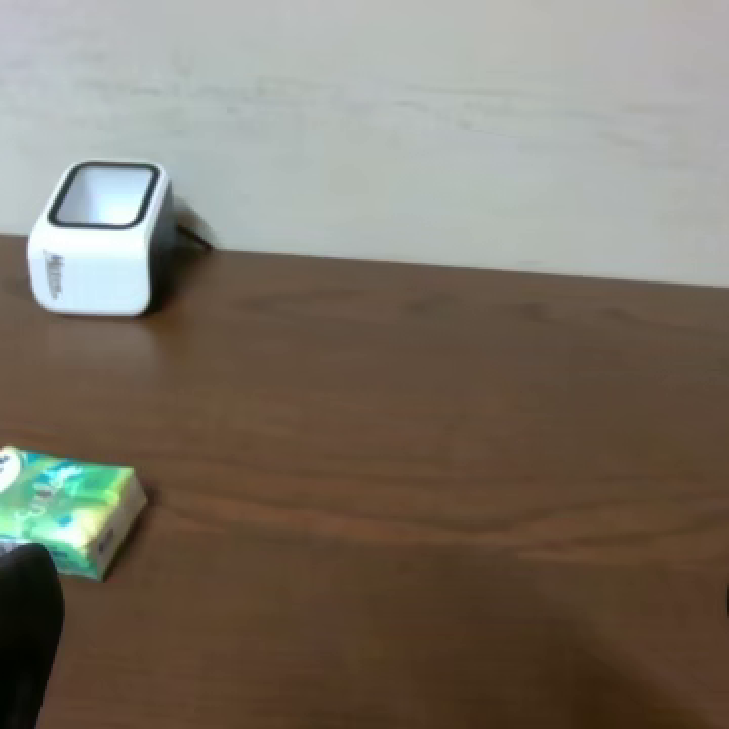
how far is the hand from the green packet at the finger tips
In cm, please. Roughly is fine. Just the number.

24

